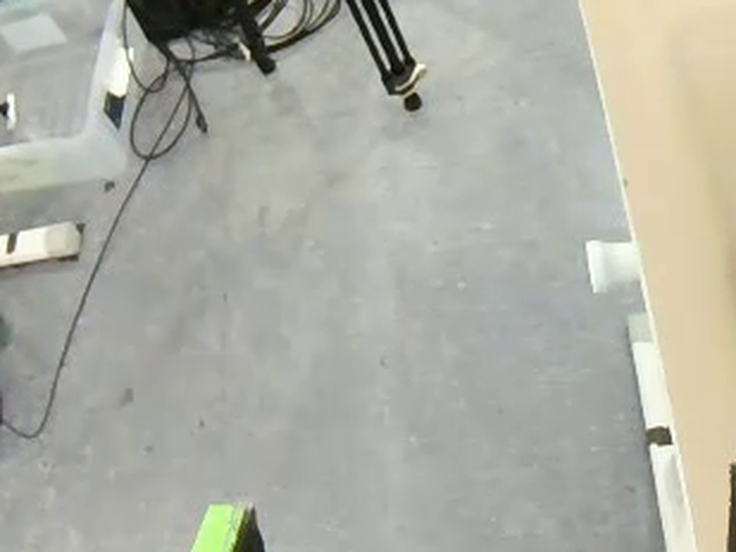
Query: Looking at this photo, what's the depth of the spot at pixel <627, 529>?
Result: 1.14 m
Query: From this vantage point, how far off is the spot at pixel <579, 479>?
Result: 1.18 m
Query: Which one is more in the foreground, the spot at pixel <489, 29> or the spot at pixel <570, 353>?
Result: the spot at pixel <570, 353>
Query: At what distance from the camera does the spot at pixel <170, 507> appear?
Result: 1.32 m
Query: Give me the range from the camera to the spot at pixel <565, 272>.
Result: 1.30 m
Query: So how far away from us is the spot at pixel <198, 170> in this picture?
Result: 1.54 m
